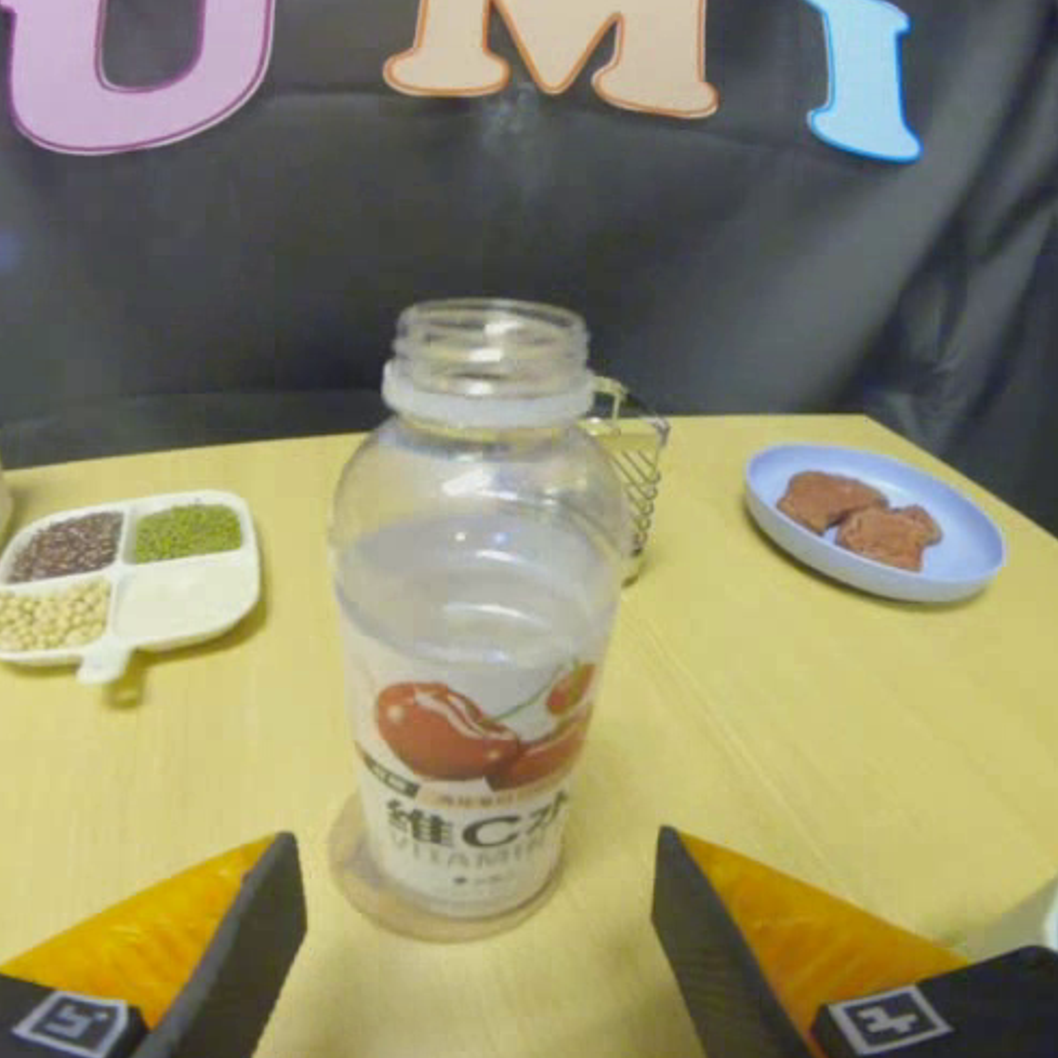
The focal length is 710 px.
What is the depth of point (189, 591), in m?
0.325
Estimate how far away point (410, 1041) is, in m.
0.161
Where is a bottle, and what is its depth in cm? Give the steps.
Position in the image: (479, 637)
Endpoints: (340, 620), (615, 620)
Size in pixels = 615 − 340 = 275 px
Physical size ≈ 5.2 cm
Depth = focal length × physical size ÷ size in pixels = 710 × 5.2 ÷ 275 = 13.4 cm
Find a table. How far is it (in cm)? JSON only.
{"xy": [829, 723], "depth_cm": 29.2}
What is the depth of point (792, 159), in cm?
57.9
